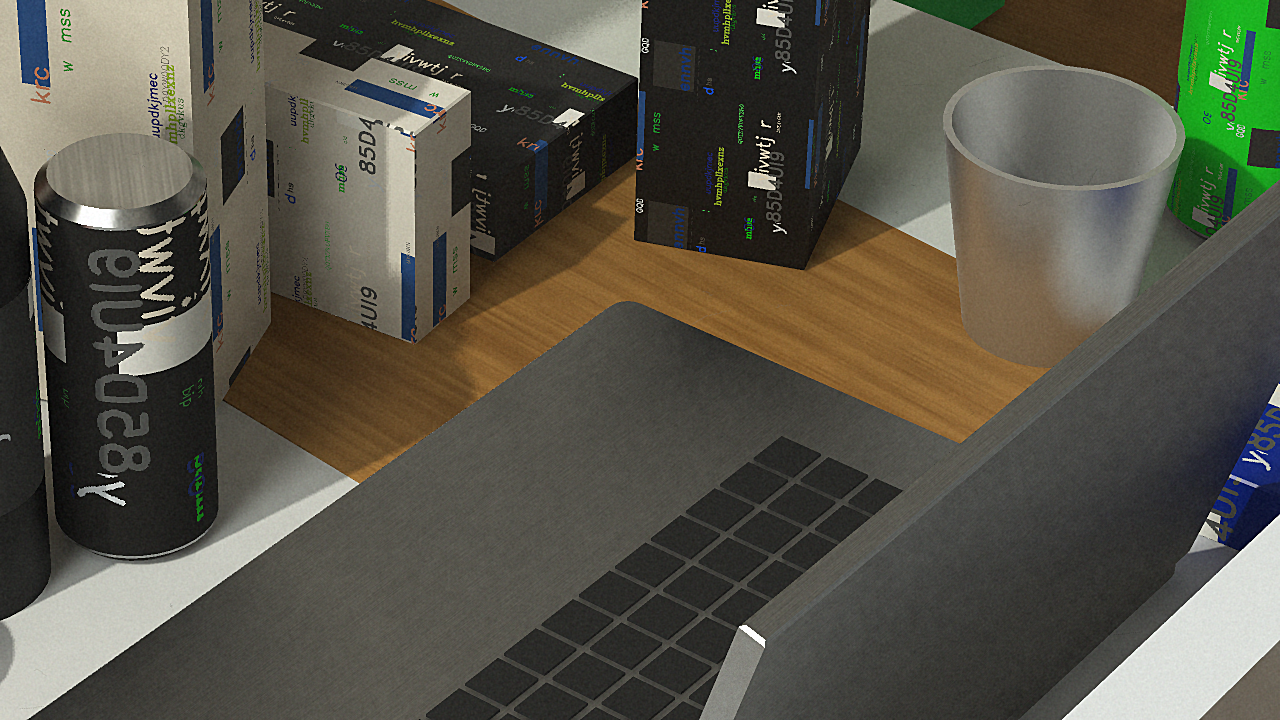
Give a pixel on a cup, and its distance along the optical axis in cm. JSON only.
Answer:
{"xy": [1046, 234], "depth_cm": 136.2}

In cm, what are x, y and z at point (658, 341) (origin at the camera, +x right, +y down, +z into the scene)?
(0.6, -0.6, 138.8)

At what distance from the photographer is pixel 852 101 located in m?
1.485

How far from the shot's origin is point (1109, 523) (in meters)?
1.173

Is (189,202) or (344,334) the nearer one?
(189,202)

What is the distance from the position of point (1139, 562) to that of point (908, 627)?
0.219 m

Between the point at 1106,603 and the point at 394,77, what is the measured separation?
1.046 ft

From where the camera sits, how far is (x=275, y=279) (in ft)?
4.668

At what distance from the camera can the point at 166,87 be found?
1.284 meters

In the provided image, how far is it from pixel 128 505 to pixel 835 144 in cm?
32.3

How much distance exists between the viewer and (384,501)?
1307 mm

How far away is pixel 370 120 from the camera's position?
136.2 centimetres

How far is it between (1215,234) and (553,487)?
303 millimetres

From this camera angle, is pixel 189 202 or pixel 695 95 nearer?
pixel 189 202

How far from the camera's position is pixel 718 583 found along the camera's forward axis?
127.5 cm

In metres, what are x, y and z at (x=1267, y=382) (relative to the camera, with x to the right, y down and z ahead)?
(0.193, 0.007, 1.235)

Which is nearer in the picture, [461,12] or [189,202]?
[189,202]

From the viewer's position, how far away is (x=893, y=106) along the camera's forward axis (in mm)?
1549
